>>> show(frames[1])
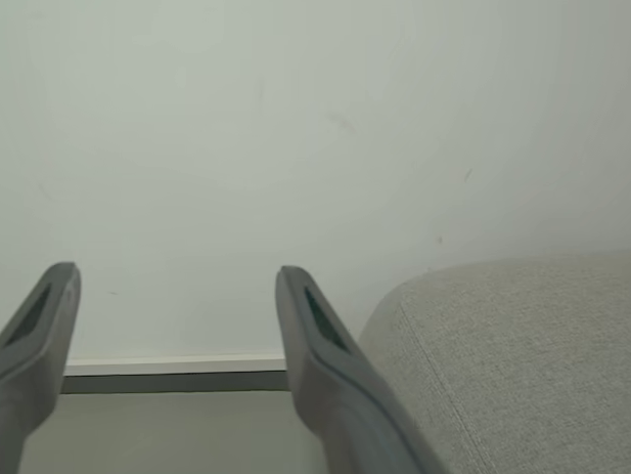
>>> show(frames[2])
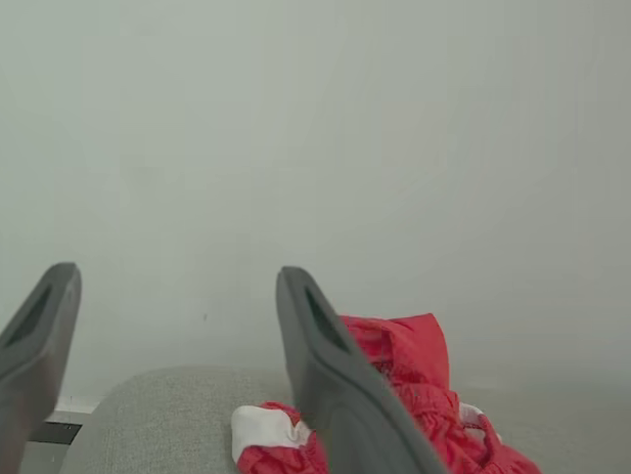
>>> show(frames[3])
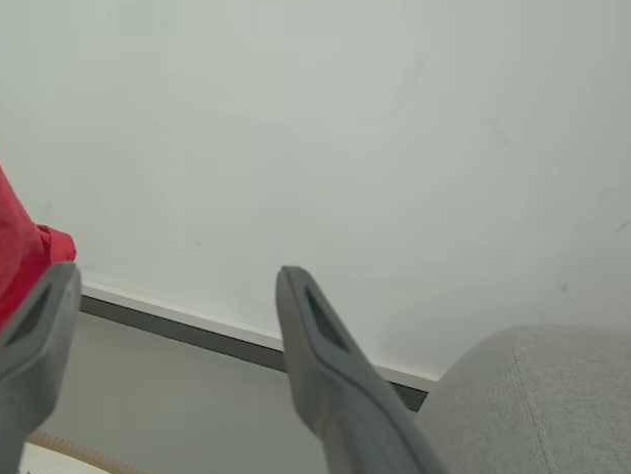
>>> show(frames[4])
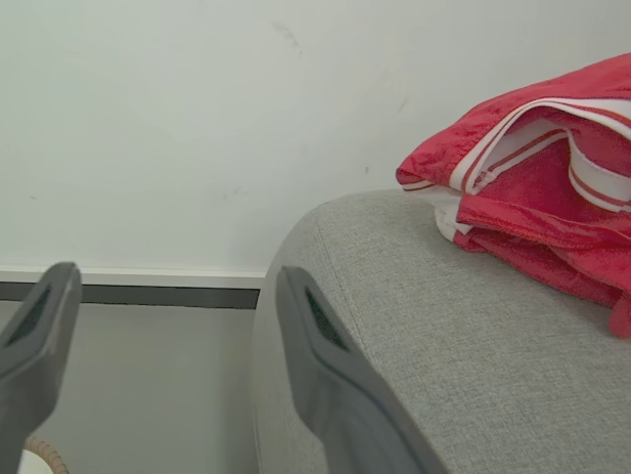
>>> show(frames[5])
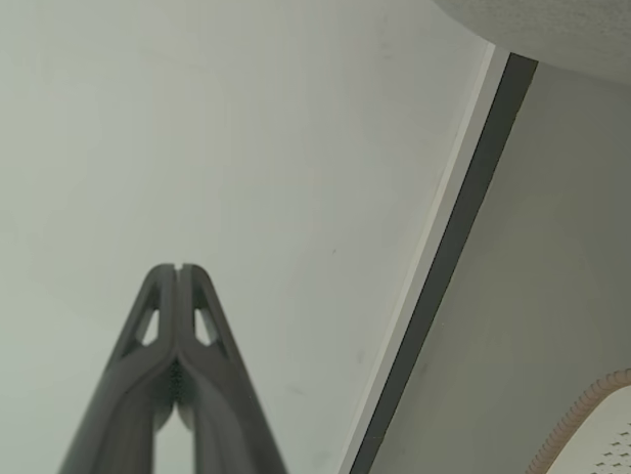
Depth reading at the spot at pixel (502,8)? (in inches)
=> 11.9
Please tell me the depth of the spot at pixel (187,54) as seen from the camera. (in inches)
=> 22.5
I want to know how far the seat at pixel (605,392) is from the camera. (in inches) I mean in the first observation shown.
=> 13.3
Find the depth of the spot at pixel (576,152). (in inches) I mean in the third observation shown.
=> 25.3
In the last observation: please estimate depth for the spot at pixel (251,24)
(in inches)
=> 22.8
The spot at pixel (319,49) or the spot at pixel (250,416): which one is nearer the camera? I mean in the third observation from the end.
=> spot at pixel (319,49)
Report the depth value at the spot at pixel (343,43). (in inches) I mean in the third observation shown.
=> 24.4
